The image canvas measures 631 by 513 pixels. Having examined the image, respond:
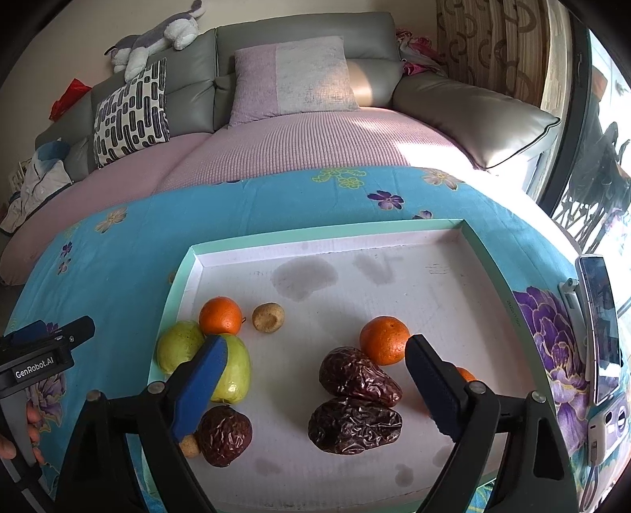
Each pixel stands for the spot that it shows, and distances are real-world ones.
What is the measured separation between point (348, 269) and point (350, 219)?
79 millimetres

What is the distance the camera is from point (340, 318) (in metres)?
0.191

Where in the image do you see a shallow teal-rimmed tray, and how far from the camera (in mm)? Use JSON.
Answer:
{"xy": [328, 234], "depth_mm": 232}

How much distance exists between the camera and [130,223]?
33.1 cm

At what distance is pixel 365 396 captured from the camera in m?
0.127

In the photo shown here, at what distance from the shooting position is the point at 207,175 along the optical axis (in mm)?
436

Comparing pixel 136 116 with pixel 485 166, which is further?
pixel 136 116

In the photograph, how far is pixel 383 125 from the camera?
1.689 feet

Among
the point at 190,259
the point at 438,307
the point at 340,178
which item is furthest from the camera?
the point at 340,178

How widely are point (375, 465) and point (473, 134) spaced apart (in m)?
0.623

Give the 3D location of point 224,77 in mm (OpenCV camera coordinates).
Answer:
(-368, -741, 749)

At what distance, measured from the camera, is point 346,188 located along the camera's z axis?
330mm

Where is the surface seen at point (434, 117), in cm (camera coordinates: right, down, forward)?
(34.0, -40.6, 56.1)

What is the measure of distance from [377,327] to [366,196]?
20.6 cm

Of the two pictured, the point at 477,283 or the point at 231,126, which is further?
the point at 231,126

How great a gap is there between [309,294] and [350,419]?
11.6 centimetres

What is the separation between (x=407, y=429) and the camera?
126 mm

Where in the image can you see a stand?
(575, 318)

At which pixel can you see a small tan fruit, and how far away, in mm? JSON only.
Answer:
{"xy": [268, 316], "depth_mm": 174}

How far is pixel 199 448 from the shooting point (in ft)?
0.359
